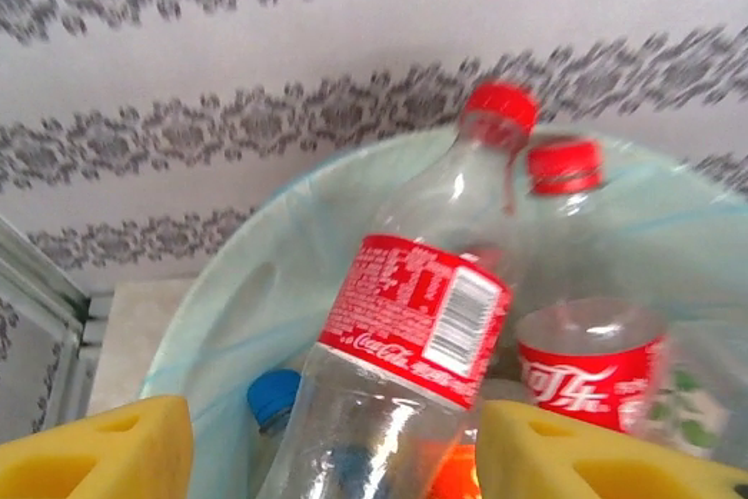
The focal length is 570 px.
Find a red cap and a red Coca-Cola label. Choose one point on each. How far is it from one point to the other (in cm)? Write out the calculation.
Red cap: at (565, 165), depth ≈ 23.5 cm
Red Coca-Cola label: at (416, 312), depth ≈ 19.1 cm
Difference across the image ≈ 8.8 cm
Depth difference = 23.5 − 19.1 = 4.4 cm
Total distance = √(difference across the image² + depth difference²) = √(8.8² + 4.4²) = 9.8 cm
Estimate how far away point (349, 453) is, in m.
0.19
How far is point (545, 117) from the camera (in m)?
0.42
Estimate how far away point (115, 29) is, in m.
0.34
